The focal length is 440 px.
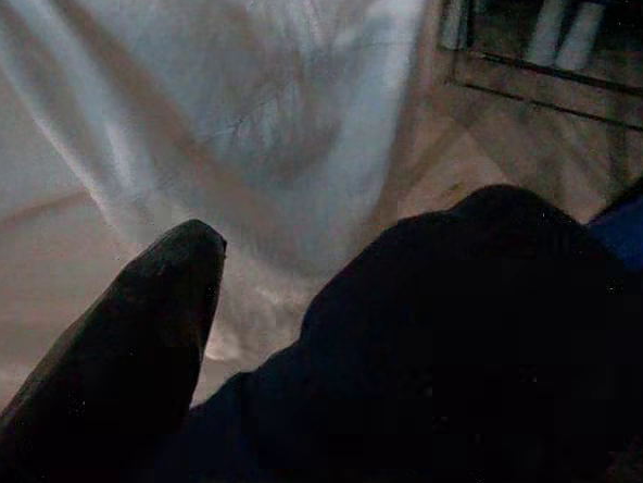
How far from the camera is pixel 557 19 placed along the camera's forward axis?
0.985m

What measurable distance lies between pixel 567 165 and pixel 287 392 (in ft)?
3.316

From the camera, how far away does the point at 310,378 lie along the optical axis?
6.7cm

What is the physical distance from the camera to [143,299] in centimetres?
6.7

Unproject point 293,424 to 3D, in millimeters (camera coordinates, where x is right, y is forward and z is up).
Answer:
(-4, 63, -26)

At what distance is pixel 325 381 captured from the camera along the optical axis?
0.065 meters

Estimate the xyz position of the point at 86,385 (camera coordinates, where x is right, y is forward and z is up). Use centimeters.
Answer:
(-3.1, 5.7, -1.9)

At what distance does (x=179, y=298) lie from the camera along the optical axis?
0.073 metres

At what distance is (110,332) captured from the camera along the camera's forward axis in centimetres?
6.2

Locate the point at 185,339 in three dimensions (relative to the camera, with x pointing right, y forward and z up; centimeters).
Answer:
(-2.3, 7.3, -1.6)

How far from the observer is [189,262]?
0.260ft

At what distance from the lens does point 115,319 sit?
6.4 centimetres

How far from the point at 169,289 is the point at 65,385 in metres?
0.020

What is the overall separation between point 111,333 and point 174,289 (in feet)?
0.042

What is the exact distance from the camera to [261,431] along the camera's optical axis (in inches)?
2.57
